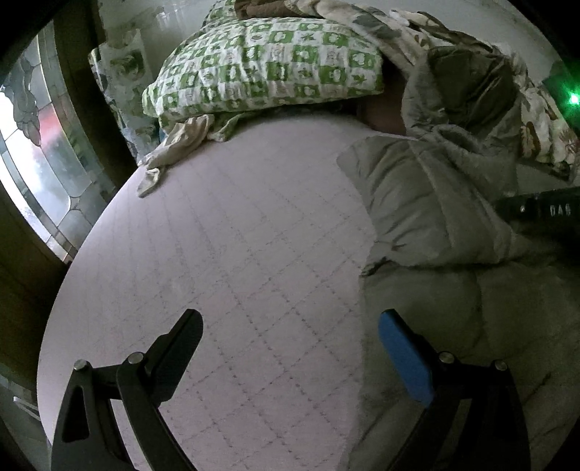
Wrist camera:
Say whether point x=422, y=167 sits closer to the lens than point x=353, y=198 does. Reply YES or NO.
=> YES
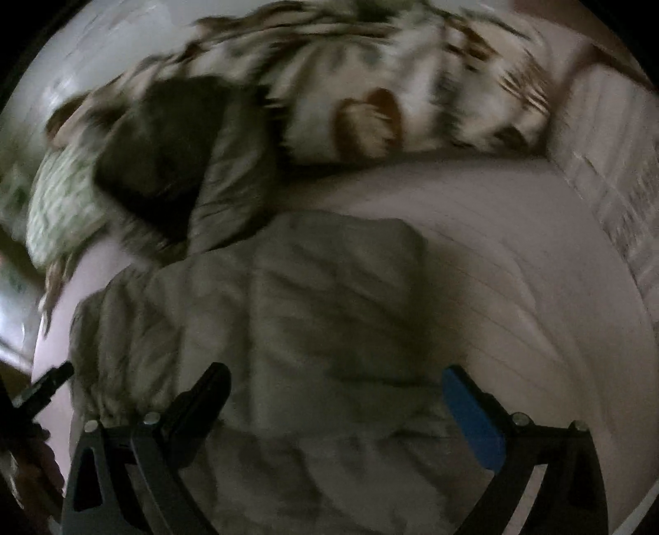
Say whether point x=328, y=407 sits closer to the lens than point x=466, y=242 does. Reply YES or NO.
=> YES
